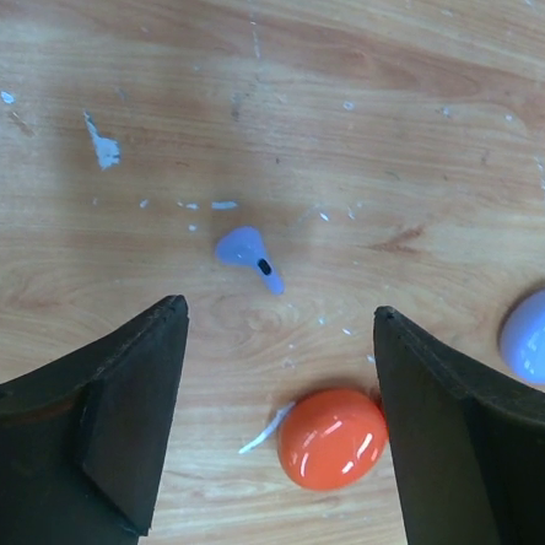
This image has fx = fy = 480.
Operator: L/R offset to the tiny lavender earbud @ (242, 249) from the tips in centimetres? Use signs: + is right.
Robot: -1.3
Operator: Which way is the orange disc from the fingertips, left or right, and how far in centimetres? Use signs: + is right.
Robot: 2.3
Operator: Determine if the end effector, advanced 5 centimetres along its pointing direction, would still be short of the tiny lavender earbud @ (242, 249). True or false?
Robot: false
